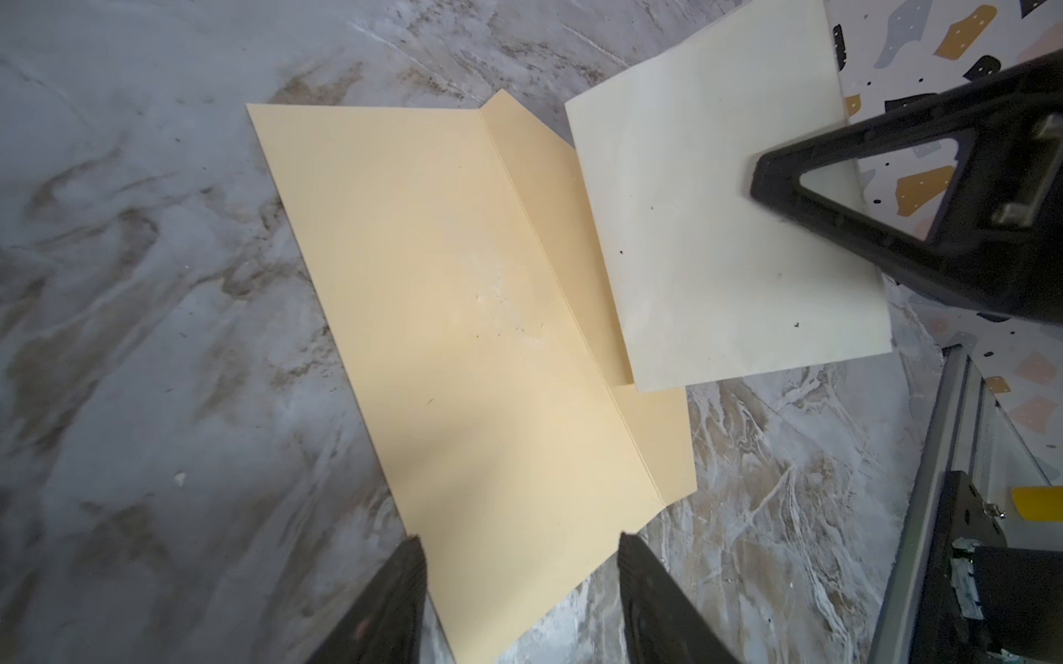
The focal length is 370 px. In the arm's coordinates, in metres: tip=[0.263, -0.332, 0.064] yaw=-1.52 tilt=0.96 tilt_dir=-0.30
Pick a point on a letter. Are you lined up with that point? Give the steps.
Letter: pixel (707, 230)
Going straight down, the gripper lands at: (460, 553)
Offset right in the picture ≈ 0.078 m
Offset up in the picture ≈ 0.114 m
Picture right, in the arm's axes = (cos(yaw), sin(yaw)) = (cos(-1.52), sin(-1.52)) = (0.051, -0.999)
Picture up, in the arm's axes = (-sin(yaw), cos(yaw)) = (0.999, 0.051)
Move = offset right * picture right + offset up * picture up = 0.078 * (0.051, -0.999) + 0.114 * (0.999, 0.051) = (0.118, -0.072) m
New position = tip + move = (0.263, -0.332) + (0.118, -0.072) = (0.381, -0.404) m
Distance to move = sqrt(0.118^2 + (-0.072)^2) = 0.138 m
Lined up (within 0.02 m)? 0.138 >= 0.02, so no
